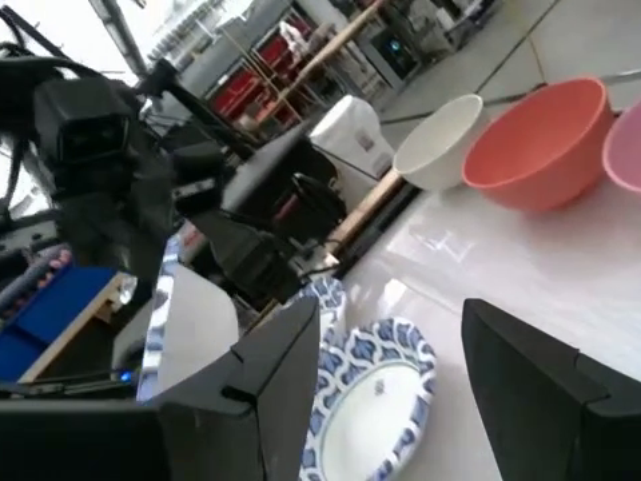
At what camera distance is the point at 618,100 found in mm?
1977

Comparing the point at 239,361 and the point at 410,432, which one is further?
the point at 410,432

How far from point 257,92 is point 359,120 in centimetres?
142.5

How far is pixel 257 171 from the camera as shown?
1096 mm

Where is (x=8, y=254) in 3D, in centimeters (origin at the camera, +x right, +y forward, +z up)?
(-20.8, 30.0, -0.9)

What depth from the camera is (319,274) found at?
668 millimetres

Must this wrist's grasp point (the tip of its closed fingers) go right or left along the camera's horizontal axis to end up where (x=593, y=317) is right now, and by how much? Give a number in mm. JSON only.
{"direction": "right", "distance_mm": 187}

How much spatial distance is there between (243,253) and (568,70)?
8.939ft

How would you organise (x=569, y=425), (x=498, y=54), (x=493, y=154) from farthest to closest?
(x=498, y=54)
(x=493, y=154)
(x=569, y=425)

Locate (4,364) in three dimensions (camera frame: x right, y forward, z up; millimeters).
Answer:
(-1371, 1948, -538)

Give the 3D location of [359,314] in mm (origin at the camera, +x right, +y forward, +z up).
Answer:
(53, 567, -98)

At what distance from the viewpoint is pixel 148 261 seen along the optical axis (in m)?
0.324

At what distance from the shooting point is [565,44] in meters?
2.847

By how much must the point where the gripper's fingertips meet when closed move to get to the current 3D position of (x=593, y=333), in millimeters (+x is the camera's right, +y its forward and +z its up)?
(181, 190, -48)

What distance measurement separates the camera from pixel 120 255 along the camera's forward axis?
328 mm

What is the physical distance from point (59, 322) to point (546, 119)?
217.7 centimetres

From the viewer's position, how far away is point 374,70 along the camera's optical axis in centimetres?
494.8

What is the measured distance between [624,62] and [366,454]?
2629 mm

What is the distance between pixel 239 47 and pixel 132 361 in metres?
3.757

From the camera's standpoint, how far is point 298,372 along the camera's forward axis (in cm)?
8.0

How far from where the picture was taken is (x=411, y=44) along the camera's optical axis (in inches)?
187.05

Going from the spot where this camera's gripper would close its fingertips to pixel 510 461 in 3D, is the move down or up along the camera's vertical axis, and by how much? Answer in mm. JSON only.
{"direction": "down", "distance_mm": 22}

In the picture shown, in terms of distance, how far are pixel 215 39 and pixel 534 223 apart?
4.148 metres

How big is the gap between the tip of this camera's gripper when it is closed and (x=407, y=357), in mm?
313

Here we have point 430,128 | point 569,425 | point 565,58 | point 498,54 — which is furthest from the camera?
point 498,54

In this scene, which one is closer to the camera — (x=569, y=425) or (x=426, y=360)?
(x=569, y=425)

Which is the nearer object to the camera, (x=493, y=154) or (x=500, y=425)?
(x=500, y=425)
